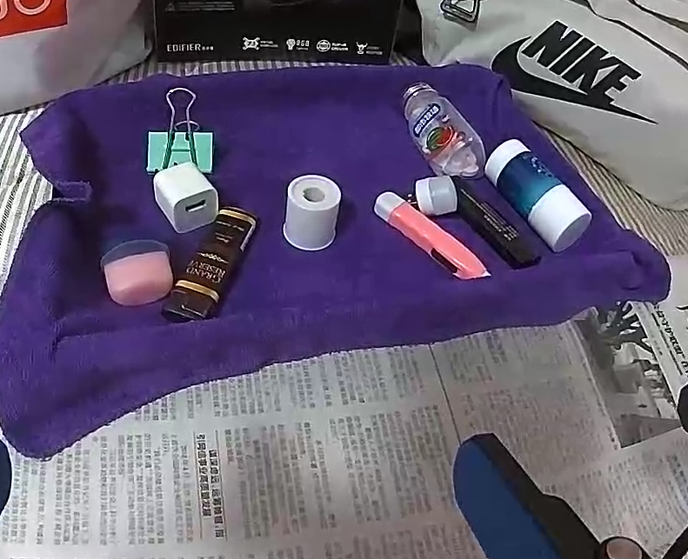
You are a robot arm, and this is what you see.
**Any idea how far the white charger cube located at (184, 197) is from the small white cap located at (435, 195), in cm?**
14.7 centimetres

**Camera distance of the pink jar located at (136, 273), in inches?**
9.7 inches

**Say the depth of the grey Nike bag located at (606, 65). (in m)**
0.367 metres

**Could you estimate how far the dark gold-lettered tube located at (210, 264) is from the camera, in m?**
0.266 metres

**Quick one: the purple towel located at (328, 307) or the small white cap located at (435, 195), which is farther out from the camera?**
the small white cap

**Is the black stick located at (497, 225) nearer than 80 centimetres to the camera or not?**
yes

